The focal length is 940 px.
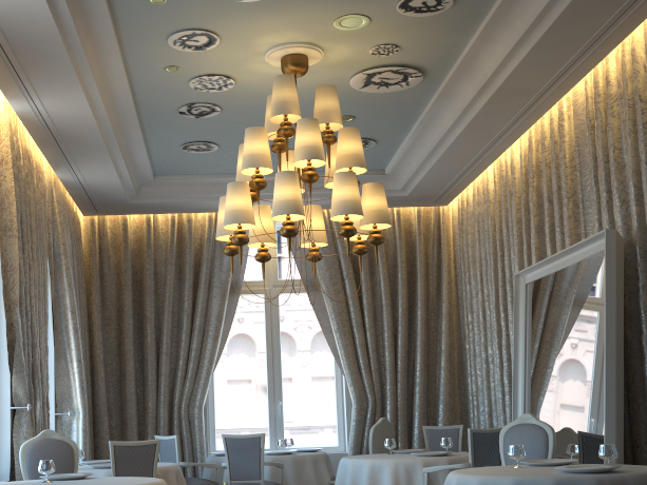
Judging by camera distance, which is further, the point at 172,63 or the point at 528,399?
the point at 528,399

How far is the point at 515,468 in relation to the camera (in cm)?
683

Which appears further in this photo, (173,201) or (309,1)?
(173,201)

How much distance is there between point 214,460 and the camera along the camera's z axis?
1081cm

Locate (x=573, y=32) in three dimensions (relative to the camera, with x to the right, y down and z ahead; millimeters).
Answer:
(1863, -1571, 7324)

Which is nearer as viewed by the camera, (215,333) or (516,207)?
(516,207)

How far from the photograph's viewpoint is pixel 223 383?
749 inches

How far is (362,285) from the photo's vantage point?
12.7 m

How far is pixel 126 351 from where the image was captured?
12111mm

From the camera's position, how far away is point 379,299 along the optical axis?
1282cm

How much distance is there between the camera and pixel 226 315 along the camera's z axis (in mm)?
12573

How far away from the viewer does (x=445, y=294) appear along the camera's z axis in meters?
12.8

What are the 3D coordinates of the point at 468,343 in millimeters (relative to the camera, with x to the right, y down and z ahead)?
(1888, 1329, 12436)

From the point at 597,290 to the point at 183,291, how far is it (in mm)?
6222

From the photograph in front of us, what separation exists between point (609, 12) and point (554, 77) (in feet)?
4.17

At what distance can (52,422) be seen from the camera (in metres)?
10.8

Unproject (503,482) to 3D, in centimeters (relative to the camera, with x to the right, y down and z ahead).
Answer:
(117, 157, 614)

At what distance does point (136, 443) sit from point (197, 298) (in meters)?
4.42

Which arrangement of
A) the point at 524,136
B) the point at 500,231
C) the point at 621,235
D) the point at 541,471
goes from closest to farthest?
1. the point at 541,471
2. the point at 621,235
3. the point at 524,136
4. the point at 500,231

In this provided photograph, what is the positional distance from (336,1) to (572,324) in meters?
3.41

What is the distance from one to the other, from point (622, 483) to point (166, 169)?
6991 millimetres

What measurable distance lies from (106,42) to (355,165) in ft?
7.25

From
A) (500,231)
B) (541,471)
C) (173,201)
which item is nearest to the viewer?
(541,471)
